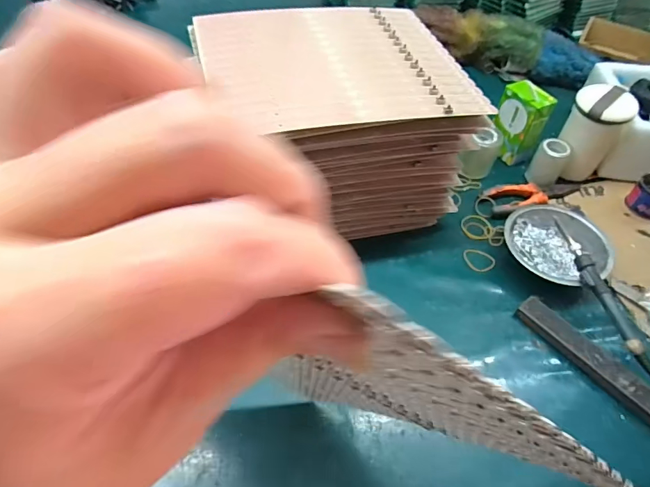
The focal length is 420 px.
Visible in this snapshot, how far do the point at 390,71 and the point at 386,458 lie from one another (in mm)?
397

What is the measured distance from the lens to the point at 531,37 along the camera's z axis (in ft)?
2.519

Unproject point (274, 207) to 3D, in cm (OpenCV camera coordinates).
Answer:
(-1.0, -0.7, 8.6)

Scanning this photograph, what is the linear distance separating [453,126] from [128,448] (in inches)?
16.92

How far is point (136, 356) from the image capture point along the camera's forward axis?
71 mm

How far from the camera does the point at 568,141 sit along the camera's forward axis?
1.944 ft

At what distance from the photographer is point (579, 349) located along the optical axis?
1.492 ft

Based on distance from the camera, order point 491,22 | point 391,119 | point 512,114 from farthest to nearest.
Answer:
1. point 491,22
2. point 512,114
3. point 391,119

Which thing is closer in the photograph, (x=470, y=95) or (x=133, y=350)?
(x=133, y=350)

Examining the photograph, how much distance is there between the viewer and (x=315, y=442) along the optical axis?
401mm

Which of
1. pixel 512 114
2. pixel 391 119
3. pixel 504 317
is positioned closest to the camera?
pixel 391 119

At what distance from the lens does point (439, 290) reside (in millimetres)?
512

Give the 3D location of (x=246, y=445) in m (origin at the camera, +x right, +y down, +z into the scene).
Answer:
(-0.074, 0.192, 0.397)

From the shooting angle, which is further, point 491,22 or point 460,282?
point 491,22

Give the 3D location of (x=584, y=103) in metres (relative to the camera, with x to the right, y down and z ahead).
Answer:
(0.350, -0.189, 0.558)

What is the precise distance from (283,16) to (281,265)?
21.26 inches

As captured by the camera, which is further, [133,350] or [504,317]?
[504,317]

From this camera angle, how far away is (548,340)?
470mm

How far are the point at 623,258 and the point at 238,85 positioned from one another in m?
0.546

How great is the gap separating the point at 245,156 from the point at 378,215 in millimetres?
452

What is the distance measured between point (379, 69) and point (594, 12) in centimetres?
71.0

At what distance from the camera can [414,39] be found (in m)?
0.502

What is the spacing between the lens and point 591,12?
0.866 m
